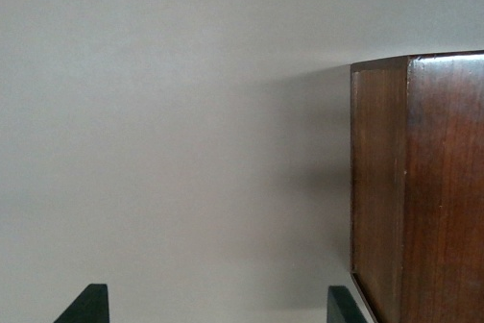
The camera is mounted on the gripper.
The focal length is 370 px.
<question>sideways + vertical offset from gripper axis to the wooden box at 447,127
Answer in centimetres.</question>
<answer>Right 21.3 centimetres and up 8.1 centimetres.</answer>
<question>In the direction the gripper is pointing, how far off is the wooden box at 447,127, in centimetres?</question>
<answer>Around 20.7 centimetres.</answer>
